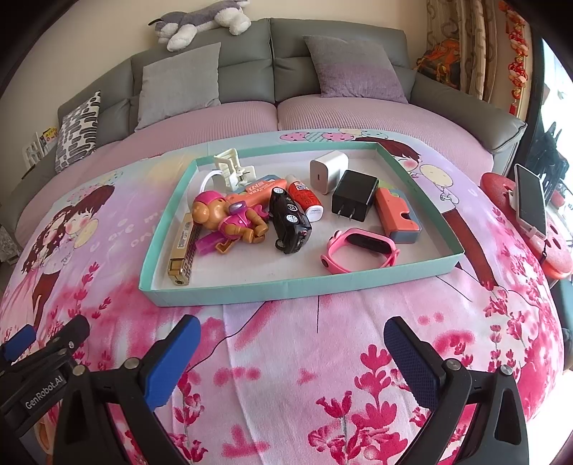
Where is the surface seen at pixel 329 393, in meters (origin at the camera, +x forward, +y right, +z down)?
(0.120, 0.025, 0.091)

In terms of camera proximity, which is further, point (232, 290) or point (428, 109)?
point (428, 109)

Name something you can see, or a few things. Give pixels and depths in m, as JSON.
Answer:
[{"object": "shallow teal tray", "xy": [286, 292], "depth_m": 0.163}, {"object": "black charger", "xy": [354, 199], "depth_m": 0.208}, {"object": "black toy car", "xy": [288, 222], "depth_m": 0.181}, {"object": "red-and-white tube", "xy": [307, 197], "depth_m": 0.220}, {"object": "pink toy dog", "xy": [229, 222], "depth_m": 0.193}, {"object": "white clip", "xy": [232, 171], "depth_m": 0.241}]

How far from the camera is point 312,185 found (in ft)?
0.85

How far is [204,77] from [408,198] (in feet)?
3.09

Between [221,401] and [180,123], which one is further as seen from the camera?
[180,123]

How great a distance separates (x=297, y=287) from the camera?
0.16 m

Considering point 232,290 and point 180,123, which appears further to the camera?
point 180,123

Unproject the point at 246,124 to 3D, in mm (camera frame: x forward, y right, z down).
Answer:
(524, -120, -354)

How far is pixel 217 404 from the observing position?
0.12 metres

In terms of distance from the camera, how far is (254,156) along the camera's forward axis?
12.02 inches

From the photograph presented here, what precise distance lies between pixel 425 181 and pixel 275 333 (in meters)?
0.29

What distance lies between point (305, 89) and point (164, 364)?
1068 millimetres

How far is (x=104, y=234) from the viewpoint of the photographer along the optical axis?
250 millimetres

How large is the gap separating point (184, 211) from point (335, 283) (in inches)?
8.15

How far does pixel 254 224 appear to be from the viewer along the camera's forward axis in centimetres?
19.7

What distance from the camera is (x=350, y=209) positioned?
219 mm

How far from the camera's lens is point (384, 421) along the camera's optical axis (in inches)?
4.02
